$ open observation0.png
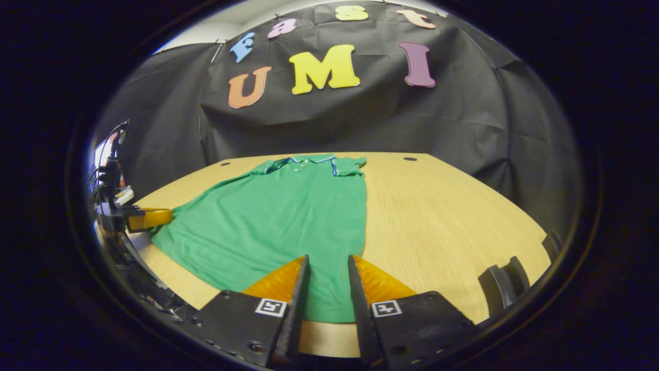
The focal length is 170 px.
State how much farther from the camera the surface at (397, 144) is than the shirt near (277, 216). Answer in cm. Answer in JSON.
{"answer_cm": 42.4}
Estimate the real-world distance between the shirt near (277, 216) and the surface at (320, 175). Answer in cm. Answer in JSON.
{"answer_cm": 20.1}
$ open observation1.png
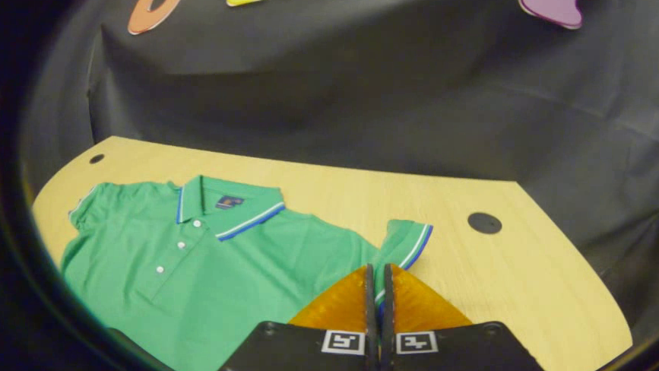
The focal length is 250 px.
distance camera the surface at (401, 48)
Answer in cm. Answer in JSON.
{"answer_cm": 31.2}
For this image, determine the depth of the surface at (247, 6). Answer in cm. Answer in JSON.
{"answer_cm": 32.8}
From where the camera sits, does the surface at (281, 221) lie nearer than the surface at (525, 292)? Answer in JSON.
{"answer": false}
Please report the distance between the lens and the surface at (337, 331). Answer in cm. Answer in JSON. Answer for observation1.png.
{"answer_cm": 7.7}
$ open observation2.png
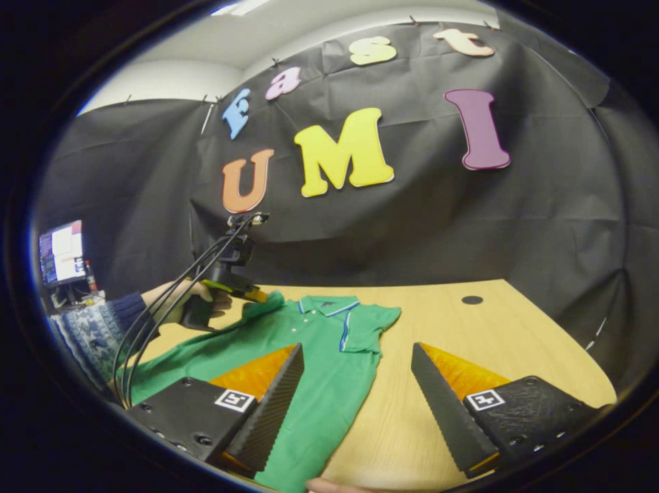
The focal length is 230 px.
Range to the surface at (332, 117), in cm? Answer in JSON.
{"answer_cm": 68.0}
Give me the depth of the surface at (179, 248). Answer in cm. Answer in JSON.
{"answer_cm": 97.5}
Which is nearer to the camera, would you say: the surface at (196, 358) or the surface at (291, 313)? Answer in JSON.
{"answer": "surface at (196, 358)"}
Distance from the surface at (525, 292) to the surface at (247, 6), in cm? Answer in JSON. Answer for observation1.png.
{"answer_cm": 68.2}
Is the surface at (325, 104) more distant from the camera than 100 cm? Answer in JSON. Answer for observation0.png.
{"answer": false}
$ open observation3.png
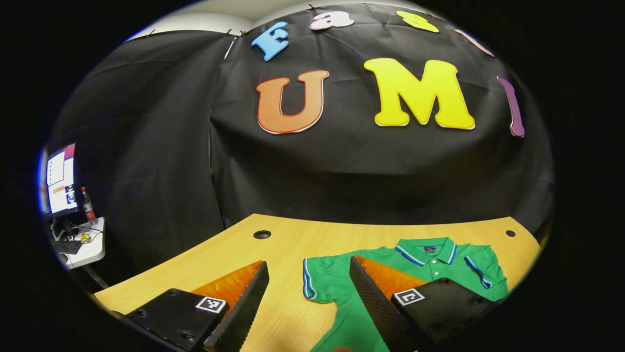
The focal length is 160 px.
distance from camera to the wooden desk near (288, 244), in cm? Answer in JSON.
{"answer_cm": 38.2}
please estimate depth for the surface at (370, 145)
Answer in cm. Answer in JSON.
{"answer_cm": 46.3}
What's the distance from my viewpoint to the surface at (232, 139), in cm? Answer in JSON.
{"answer_cm": 60.9}
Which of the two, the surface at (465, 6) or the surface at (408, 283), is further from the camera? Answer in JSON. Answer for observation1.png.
{"answer": "surface at (465, 6)"}
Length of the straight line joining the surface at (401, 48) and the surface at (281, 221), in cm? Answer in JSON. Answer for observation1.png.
{"answer_cm": 34.2}
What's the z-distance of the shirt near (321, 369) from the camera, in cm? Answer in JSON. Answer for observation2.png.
{"answer_cm": 30.2}
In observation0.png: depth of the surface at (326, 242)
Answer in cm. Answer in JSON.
{"answer_cm": 20.5}
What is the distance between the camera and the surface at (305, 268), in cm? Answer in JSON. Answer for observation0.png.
{"answer_cm": 12.5}
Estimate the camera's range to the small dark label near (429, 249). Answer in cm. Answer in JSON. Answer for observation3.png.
{"answer_cm": 26.5}
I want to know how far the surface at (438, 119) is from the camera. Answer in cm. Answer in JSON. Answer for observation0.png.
{"answer_cm": 56.7}
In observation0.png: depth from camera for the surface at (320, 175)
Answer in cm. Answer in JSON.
{"answer_cm": 43.6}
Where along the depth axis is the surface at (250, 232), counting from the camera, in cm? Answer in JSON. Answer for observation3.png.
{"answer_cm": 43.7}
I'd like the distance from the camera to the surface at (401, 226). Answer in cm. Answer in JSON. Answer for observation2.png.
{"answer_cm": 62.9}
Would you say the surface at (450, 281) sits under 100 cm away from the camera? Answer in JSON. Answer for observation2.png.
{"answer": true}
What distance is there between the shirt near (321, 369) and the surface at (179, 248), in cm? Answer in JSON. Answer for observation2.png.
{"answer_cm": 106.1}
